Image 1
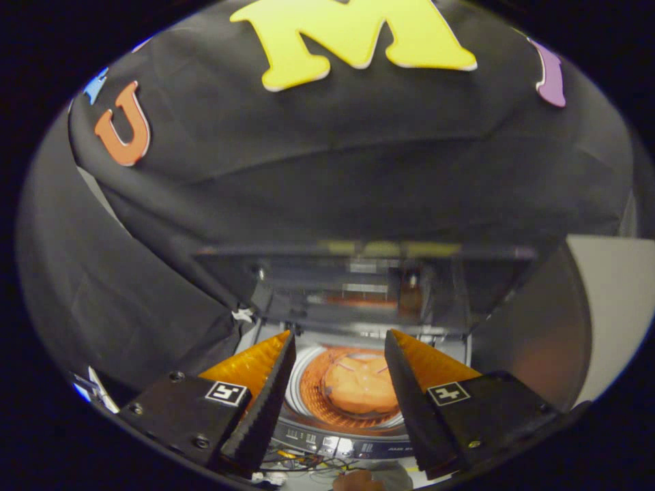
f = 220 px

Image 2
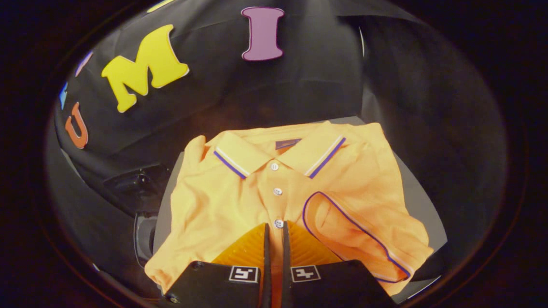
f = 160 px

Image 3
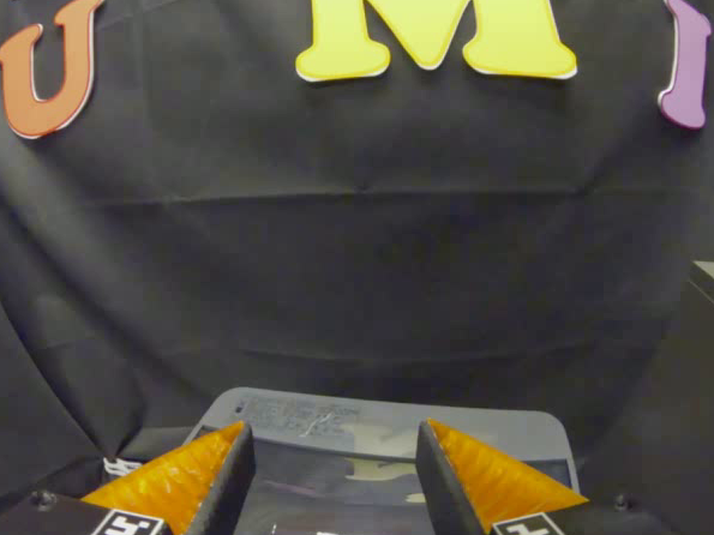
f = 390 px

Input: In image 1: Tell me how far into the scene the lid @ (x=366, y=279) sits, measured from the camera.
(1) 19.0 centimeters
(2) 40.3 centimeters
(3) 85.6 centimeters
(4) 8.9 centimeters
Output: 1
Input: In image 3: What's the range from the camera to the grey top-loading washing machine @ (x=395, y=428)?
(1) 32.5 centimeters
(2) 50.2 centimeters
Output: 1
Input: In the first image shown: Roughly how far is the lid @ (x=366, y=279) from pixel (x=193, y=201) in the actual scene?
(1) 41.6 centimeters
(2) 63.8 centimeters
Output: 2
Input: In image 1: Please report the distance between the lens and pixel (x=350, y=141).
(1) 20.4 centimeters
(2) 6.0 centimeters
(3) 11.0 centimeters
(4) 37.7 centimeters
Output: 4
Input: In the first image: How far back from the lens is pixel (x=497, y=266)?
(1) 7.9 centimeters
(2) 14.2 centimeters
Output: 2
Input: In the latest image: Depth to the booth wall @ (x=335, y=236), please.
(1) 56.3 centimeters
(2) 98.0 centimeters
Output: 1
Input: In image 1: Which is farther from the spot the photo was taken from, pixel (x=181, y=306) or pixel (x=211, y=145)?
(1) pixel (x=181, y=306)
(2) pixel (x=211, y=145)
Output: 1
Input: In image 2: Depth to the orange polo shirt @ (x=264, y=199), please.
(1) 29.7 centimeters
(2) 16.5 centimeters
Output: 2
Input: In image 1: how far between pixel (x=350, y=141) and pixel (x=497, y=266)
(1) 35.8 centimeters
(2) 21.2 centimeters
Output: 1
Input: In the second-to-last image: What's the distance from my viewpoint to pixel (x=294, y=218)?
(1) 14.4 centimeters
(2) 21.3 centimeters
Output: 1
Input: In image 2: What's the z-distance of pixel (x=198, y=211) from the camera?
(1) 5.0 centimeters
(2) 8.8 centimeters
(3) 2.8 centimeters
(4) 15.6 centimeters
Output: 4
